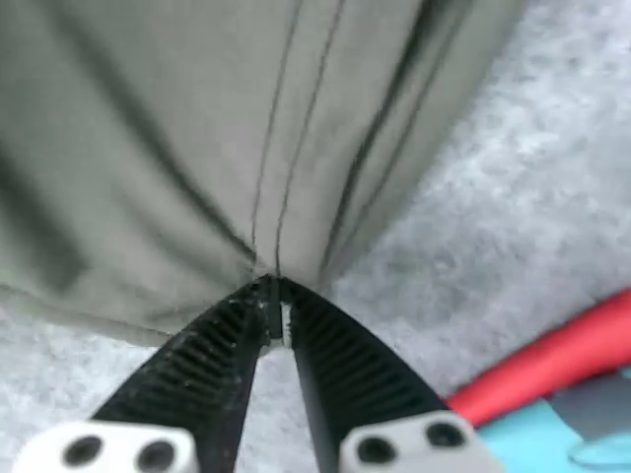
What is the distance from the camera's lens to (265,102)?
0.118m

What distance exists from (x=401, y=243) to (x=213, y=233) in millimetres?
57

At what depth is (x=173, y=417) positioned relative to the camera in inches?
3.24

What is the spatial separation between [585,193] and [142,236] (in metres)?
0.126

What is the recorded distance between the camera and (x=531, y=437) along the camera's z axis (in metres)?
0.132

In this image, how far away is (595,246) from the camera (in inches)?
4.88

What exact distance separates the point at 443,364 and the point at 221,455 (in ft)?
0.297

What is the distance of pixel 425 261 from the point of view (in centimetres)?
13.0

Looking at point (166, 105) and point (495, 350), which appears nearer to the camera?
point (166, 105)

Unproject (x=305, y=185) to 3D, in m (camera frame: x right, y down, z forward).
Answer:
(-0.001, -0.012, 0.126)

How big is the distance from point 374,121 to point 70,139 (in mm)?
84

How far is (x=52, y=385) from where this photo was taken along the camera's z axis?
0.173 m

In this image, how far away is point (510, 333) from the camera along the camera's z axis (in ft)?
0.464

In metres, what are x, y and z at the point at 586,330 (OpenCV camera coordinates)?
(0.079, 0.029, 0.128)

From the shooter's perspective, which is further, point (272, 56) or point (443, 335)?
point (443, 335)

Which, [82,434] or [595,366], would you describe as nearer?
[82,434]

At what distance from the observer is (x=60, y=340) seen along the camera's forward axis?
0.521ft

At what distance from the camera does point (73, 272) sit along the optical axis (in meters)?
0.144

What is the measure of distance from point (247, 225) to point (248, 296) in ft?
0.076

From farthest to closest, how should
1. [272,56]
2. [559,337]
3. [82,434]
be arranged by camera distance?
[559,337], [272,56], [82,434]

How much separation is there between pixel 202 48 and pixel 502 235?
0.306 feet

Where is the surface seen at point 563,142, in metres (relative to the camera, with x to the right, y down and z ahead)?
(0.062, -0.021, 0.110)

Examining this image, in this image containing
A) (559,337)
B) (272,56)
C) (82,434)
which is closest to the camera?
(82,434)
